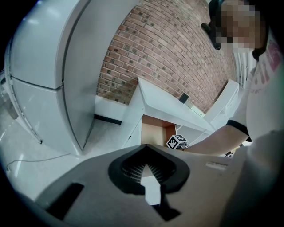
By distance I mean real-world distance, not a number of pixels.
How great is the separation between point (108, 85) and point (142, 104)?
595 mm

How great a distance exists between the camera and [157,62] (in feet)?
2.096

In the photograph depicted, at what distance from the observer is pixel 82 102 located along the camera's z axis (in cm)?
38.5

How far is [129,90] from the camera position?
79.1 centimetres

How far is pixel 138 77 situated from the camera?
65.4cm

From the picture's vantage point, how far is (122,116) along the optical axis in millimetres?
960

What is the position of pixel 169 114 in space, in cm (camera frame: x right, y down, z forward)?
(10.9, 0.7, 27.2)

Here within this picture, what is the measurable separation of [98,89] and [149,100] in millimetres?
744

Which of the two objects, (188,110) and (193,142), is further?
(193,142)

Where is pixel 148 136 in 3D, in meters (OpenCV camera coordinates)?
(0.035, 0.164, 0.451)

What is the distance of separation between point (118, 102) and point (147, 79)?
47.1 centimetres

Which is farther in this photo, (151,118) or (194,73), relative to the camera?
(194,73)

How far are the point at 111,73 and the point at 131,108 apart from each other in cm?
45.9

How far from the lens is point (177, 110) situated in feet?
1.217

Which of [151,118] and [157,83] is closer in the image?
[151,118]

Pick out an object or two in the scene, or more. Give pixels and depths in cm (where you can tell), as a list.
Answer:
- big curved white cabinet [40,66]
- drawer [152,132]: 47.9 cm
- brick wall [168,58]: 61.6 cm

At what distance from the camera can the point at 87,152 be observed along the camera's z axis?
519mm

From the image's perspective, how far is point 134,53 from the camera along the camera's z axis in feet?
1.789
